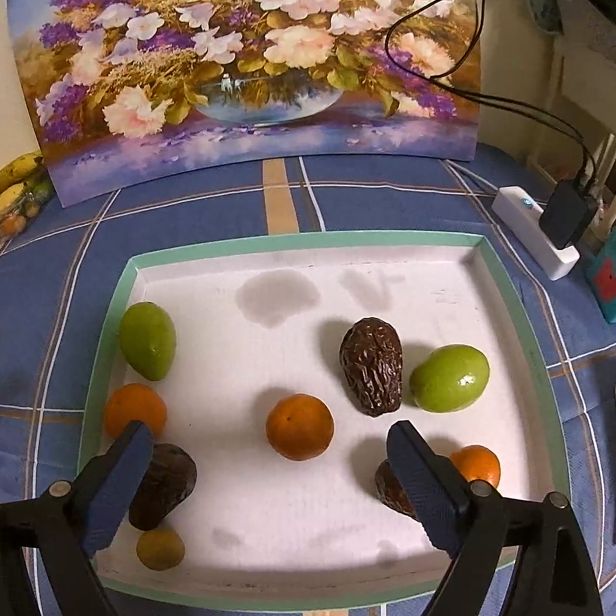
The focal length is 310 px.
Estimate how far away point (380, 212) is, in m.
0.266
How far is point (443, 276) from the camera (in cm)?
22.1
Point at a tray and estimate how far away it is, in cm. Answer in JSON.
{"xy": [106, 340], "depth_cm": 19.4}
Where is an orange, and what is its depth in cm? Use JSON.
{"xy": [300, 426], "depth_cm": 15.2}
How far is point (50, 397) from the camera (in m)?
0.206
